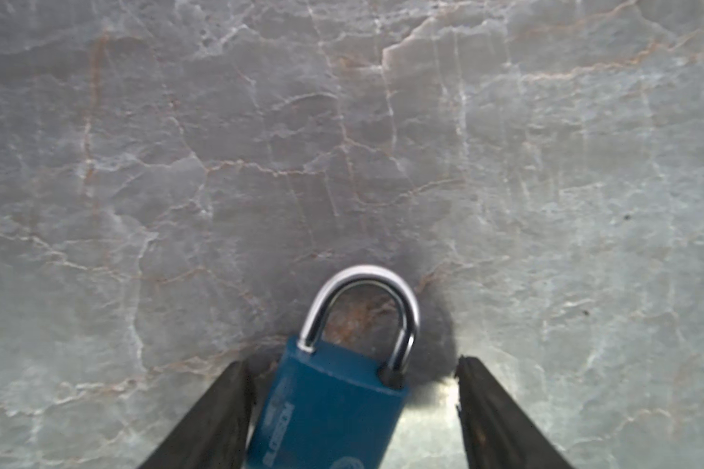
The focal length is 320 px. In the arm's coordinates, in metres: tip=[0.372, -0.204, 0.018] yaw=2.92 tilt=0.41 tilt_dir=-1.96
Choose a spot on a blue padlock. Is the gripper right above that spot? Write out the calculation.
Blue padlock: pixel (327, 414)
Going straight down, the gripper lands at: (346, 383)
Error right in the picture ≈ -0.005 m
Error up in the picture ≈ -0.004 m
Picture right, in the arm's axes = (cos(yaw), sin(yaw)) = (cos(2.92), sin(2.92)) = (-0.976, 0.220)
Picture up, in the arm's axes = (-sin(yaw), cos(yaw)) = (-0.220, -0.976)
Move = error right * picture right + error up * picture up = -0.005 * (-0.976, 0.220) + (-0.004) * (-0.220, -0.976) = (0.006, 0.003) m
New position = tip + move = (0.372, -0.204) + (0.006, 0.003) = (0.378, -0.201) m
Distance to move = sqrt(0.006^2 + 0.003^2) = 0.007 m
Lined up (within 0.02 m)? 0.007 < 0.02, so yes
